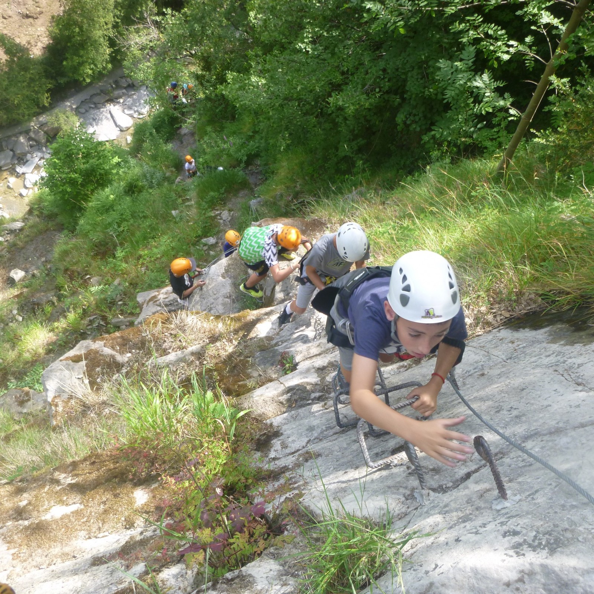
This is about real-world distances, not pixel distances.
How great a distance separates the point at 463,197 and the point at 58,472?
518 cm

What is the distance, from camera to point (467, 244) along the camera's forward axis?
12.9 feet

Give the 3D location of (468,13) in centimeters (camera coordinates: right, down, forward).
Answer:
(260, -429, 615)

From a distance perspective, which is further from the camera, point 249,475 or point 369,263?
point 369,263

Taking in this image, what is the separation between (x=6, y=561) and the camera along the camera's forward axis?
7.95ft

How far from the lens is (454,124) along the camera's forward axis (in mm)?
6285

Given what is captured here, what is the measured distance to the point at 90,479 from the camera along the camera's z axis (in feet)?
9.84

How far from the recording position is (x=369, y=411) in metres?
1.64

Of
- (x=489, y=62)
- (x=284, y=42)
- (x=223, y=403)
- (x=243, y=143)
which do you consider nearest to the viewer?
(x=223, y=403)

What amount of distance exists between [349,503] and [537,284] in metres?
2.28

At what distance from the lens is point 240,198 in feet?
38.3

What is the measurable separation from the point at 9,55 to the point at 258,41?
17.4 metres

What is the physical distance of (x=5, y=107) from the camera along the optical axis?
69.1ft

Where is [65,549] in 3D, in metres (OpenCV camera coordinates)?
(-1.39, 1.52, 2.45)

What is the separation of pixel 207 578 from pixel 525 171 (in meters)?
5.21

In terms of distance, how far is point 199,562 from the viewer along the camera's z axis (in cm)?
203

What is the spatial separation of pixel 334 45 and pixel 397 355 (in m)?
7.18

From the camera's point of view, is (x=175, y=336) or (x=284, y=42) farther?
(x=284, y=42)

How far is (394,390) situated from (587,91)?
13.9ft

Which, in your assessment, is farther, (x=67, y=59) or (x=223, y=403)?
(x=67, y=59)

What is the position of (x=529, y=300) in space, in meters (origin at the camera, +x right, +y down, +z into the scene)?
(1.81, 0.03, 3.17)

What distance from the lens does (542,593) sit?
1258 mm

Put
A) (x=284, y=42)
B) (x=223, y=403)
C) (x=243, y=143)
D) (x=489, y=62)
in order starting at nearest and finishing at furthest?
(x=223, y=403)
(x=489, y=62)
(x=284, y=42)
(x=243, y=143)
